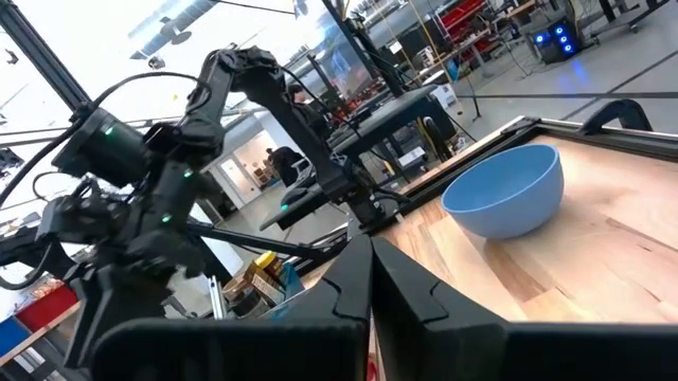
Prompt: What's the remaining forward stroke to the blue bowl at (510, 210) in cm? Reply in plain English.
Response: About 25.0 cm.

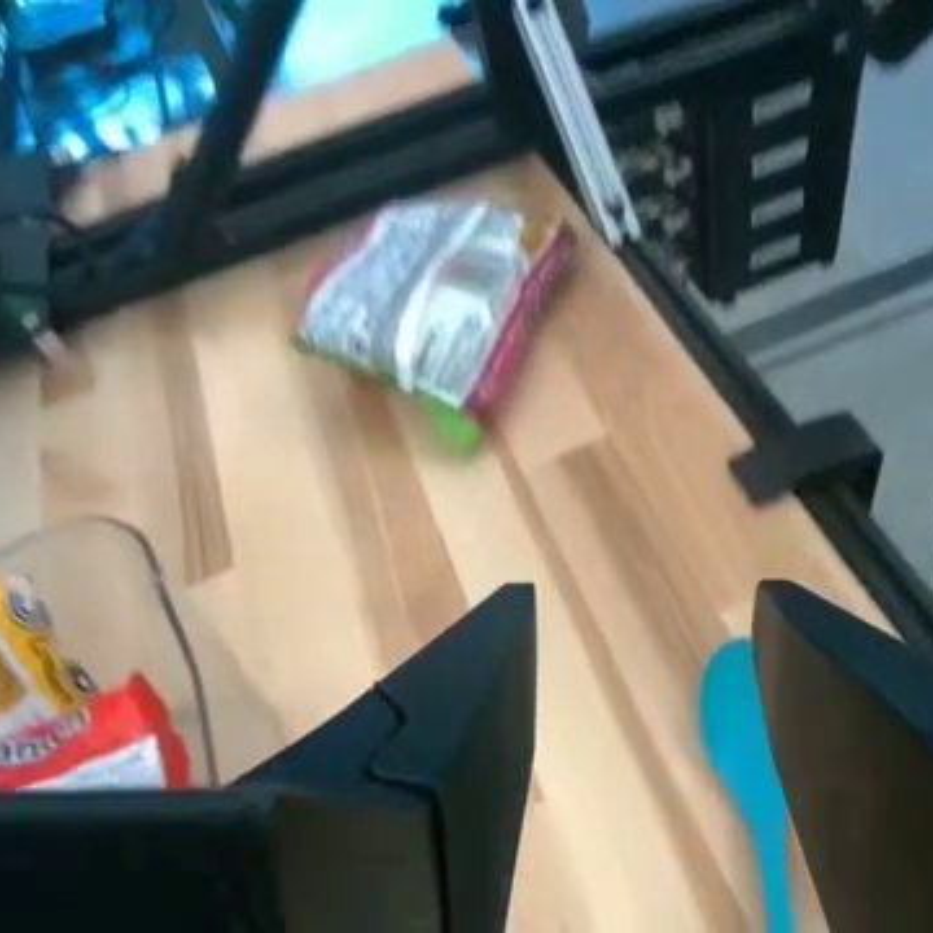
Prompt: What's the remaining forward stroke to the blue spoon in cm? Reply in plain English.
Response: About 14.3 cm.

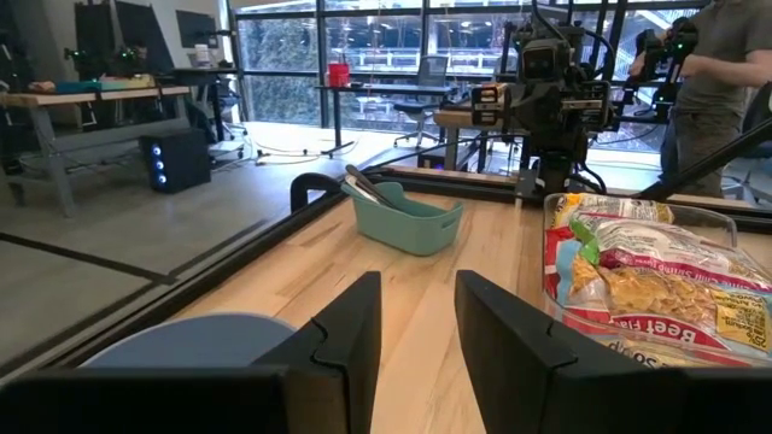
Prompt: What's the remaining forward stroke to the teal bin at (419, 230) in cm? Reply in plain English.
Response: About 36.8 cm.

